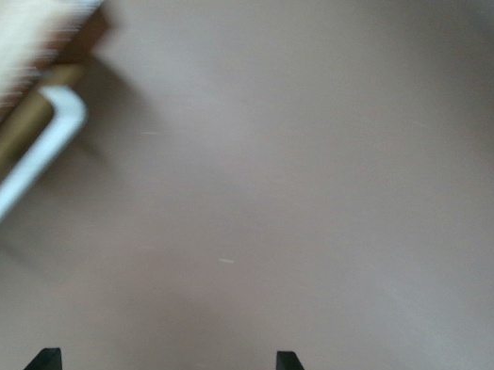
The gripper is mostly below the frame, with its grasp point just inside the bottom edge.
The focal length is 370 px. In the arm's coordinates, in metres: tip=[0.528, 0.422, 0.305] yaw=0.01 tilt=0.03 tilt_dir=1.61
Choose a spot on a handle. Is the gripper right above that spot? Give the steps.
Handle: pixel (67, 121)
Going straight down, the gripper lands at: (186, 254)
Error right in the picture ≈ -0.100 m
Error up in the picture ≈ 0.141 m
Picture right, in the arm's axes = (cos(yaw), sin(yaw)) = (cos(0.01), sin(0.01)) = (1.000, 0.010)
Picture up, in the arm's axes = (-sin(yaw), cos(yaw)) = (-0.010, 1.000)
Move = error right × picture right + error up × picture up = -0.100 × (1.000, 0.010) + 0.141 × (-0.010, 1.000) = (-0.101, 0.140) m
Target = tip + move = (0.528, 0.422) + (-0.101, 0.140) = (0.427, 0.562) m
Distance to move = √((-0.101)² + 0.140²) = 0.173 m
Lined up (within 0.02 m)? 0.173 ≥ 0.02, so no
